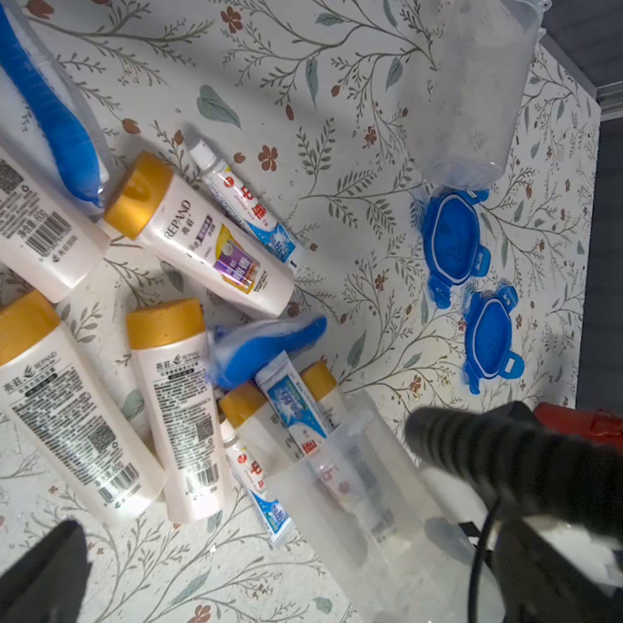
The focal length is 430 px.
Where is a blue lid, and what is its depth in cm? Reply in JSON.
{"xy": [493, 361], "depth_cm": 48.5}
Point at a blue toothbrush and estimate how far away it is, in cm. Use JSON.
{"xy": [80, 166], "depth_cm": 21.1}
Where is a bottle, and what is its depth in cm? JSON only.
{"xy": [16, 353], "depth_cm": 18.8}
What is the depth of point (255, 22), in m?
0.28
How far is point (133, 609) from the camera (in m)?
0.25
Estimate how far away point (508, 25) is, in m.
0.36
